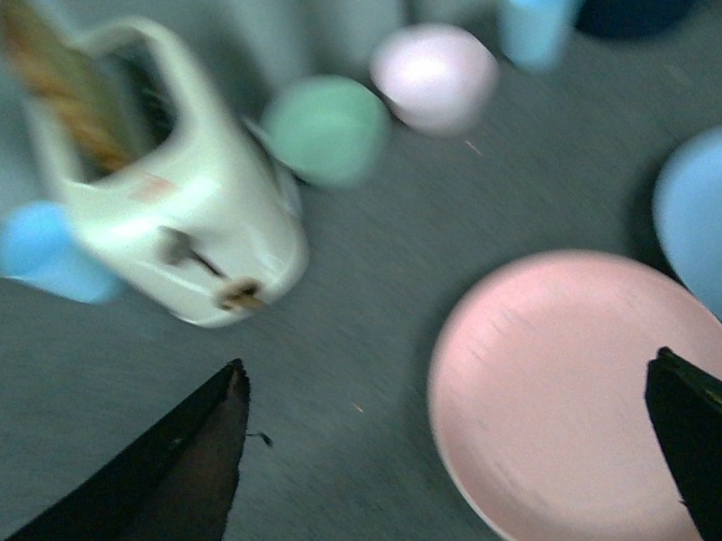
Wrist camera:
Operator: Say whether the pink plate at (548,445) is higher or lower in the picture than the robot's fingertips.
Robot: Lower.
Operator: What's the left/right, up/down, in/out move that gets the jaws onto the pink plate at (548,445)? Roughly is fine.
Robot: Right: 10 centimeters, down: 23 centimeters, forward: 17 centimeters.
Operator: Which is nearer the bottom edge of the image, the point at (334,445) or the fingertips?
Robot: The point at (334,445).
